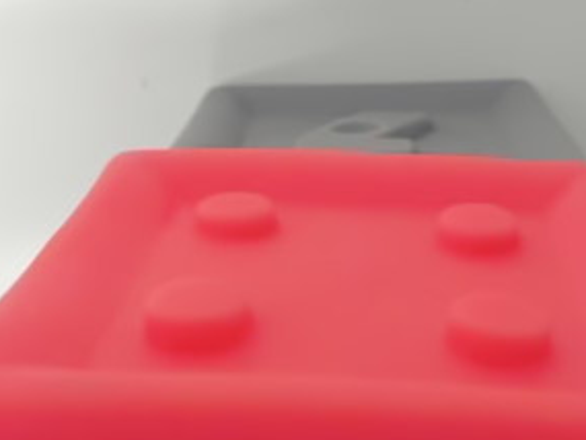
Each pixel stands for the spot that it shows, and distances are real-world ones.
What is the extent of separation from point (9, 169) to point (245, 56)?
46 mm

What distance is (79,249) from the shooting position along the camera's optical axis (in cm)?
8.6

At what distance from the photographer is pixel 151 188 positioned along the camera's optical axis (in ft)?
0.321

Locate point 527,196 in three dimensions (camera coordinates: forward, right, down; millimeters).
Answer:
(98, 22, -2)

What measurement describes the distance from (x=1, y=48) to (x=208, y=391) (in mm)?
123

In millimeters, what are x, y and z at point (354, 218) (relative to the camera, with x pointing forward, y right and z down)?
(94, 6, 0)

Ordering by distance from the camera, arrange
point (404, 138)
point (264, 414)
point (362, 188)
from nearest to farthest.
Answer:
point (264, 414) < point (362, 188) < point (404, 138)

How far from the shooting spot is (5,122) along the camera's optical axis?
0.181m

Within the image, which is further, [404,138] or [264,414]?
[404,138]

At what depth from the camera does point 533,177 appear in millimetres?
100

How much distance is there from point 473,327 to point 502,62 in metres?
0.107

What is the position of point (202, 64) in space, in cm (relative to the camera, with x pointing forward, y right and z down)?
(17.5, -1.5, -2.6)

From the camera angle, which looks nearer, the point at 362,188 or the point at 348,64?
the point at 362,188

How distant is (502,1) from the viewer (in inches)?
6.60

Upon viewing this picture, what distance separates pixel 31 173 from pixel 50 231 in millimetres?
11

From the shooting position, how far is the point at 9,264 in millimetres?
190

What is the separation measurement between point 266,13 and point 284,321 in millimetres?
103

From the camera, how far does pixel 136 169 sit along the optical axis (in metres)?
0.100

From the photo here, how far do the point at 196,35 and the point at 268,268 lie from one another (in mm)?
96

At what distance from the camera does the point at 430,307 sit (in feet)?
0.259

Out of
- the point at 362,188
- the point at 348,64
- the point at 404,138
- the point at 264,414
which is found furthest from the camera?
the point at 348,64

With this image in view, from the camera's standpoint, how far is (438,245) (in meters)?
0.089
